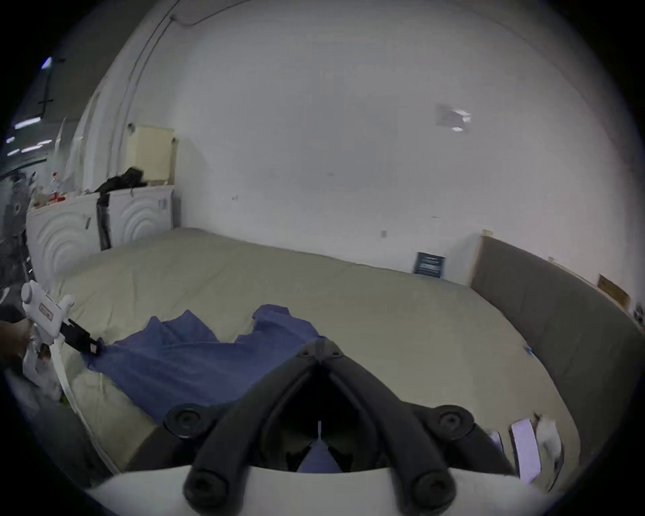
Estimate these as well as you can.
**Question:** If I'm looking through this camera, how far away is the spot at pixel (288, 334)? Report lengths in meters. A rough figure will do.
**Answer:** 0.40

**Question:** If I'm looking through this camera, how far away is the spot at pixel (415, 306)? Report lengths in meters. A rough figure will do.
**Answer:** 0.63

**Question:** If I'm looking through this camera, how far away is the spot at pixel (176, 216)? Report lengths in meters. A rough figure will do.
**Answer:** 1.32

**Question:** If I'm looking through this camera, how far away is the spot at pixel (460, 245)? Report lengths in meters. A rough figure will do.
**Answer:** 0.94

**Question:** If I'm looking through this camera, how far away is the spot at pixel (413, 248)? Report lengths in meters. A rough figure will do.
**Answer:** 1.02

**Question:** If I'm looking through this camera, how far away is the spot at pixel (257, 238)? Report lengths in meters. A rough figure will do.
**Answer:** 1.20

